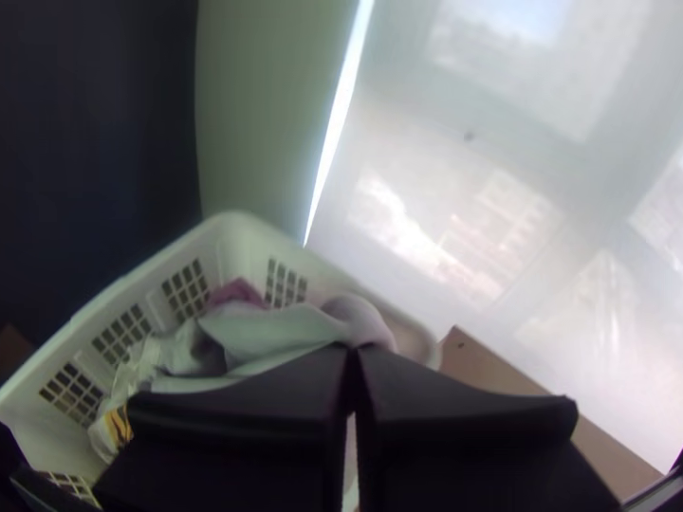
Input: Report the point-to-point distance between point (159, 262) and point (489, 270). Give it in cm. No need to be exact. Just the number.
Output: 59
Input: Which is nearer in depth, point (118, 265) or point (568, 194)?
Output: point (568, 194)
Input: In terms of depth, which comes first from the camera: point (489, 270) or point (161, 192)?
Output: point (489, 270)
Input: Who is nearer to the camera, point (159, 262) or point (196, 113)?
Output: point (159, 262)
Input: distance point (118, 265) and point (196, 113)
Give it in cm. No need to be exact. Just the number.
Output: 61
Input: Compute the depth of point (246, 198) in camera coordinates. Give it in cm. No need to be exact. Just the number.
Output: 101
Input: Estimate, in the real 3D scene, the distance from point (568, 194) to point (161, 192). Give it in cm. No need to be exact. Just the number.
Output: 118
